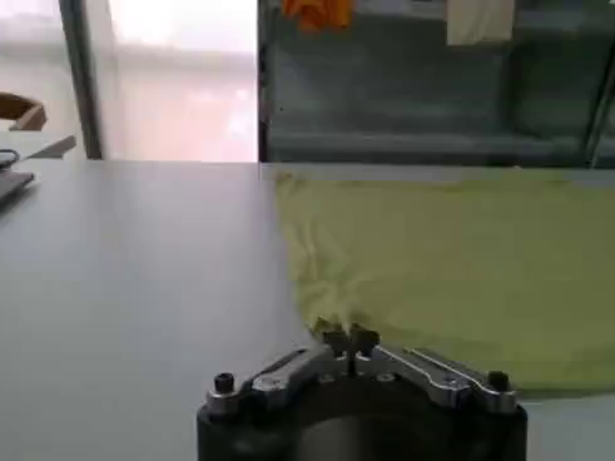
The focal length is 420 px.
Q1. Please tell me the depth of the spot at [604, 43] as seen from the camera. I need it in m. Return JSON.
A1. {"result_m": 1.11}

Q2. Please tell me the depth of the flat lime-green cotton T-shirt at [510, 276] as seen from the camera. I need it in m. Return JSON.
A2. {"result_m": 0.35}

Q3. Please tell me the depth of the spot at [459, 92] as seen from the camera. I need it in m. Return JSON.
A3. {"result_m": 1.54}

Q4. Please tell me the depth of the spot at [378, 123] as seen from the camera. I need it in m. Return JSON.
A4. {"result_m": 1.38}

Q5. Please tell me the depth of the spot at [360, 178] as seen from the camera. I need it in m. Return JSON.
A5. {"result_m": 0.61}

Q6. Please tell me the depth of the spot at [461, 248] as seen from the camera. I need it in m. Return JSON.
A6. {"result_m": 0.40}

